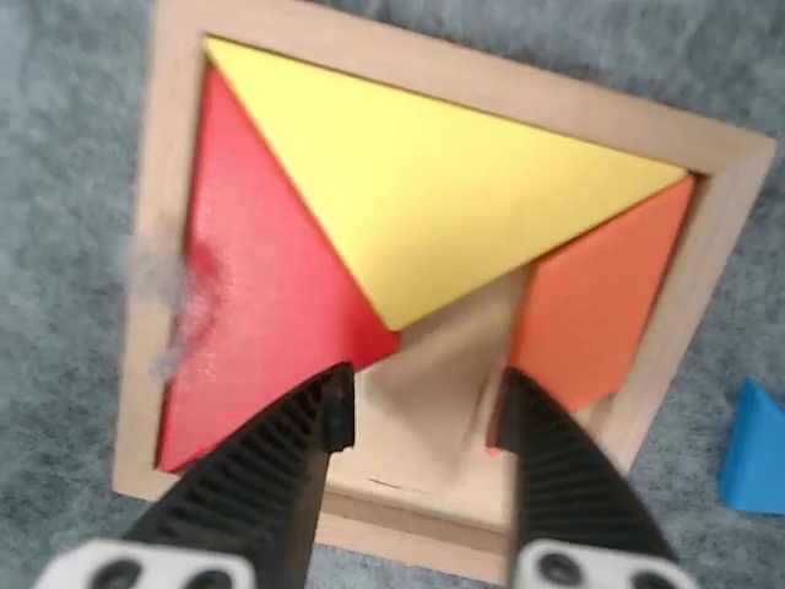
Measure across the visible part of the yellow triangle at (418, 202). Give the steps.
Actual span ≈ 4.7 cm
Opposite edges: (385, 322), (447, 103)
Apparent span = √((447 - 385)² + (322 - 103)²) = 228 px
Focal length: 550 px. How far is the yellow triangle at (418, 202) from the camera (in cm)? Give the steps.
Depth = focal length · actual span / apparent span = 550 · 4.7 / 228 = 11.3 cm
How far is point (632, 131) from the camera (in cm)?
10.7
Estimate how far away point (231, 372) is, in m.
0.13
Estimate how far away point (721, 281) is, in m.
0.12
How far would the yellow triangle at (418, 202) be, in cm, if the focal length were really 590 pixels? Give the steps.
Depth = focal length · actual span / apparent span = 590 · 4.7 / 228 = 12.2 cm
